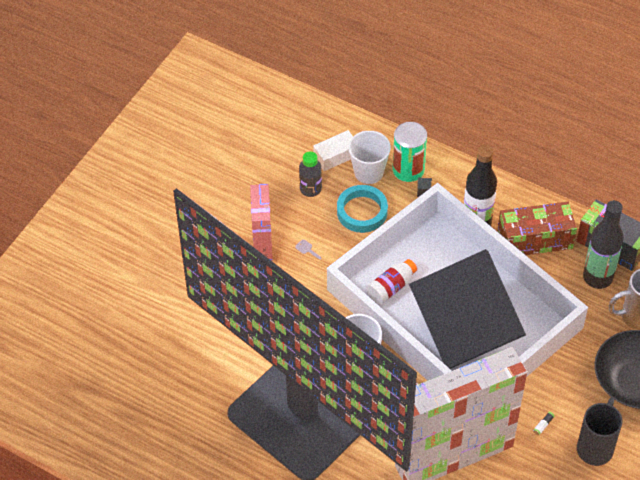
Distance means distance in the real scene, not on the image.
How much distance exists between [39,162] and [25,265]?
0.974 meters

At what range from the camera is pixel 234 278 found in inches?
110.51

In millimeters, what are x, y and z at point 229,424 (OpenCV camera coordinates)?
(-167, 341, 3038)

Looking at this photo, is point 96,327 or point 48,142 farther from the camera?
point 48,142

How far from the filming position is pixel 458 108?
4.269 m

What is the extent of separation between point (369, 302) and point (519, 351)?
30.1 cm

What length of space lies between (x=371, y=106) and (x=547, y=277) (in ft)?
4.123

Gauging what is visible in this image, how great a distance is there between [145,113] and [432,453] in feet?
3.404

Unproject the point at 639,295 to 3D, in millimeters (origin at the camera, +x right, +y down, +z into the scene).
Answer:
(595, 103, 3059)

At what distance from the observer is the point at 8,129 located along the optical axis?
424.1cm

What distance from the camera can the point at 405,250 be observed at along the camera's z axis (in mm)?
3255

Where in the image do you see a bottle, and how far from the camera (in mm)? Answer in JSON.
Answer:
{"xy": [310, 175], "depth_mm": 3276}

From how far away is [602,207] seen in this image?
322.1 cm

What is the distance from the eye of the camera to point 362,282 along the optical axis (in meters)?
3.212

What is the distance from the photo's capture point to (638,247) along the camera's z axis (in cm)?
316.6

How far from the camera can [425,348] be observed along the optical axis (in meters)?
3.041

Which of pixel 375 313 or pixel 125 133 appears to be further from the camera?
pixel 125 133

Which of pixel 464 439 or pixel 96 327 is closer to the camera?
pixel 464 439
